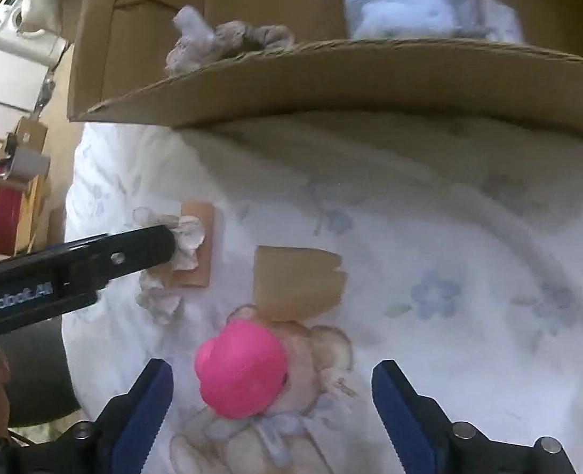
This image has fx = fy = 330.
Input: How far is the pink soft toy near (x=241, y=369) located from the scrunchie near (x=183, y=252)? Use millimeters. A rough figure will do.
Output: 79 mm
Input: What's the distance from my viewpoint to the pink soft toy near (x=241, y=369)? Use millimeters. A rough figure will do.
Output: 128 mm
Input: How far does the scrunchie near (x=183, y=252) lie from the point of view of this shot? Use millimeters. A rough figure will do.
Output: 177 mm
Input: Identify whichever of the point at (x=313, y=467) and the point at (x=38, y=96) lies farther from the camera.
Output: the point at (x=38, y=96)
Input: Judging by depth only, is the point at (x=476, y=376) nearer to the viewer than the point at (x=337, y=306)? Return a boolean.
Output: true
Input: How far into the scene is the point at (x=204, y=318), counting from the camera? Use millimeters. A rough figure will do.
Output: 182 mm
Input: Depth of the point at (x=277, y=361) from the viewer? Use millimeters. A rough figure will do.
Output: 140 mm
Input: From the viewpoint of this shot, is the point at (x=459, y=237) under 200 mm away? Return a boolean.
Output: true
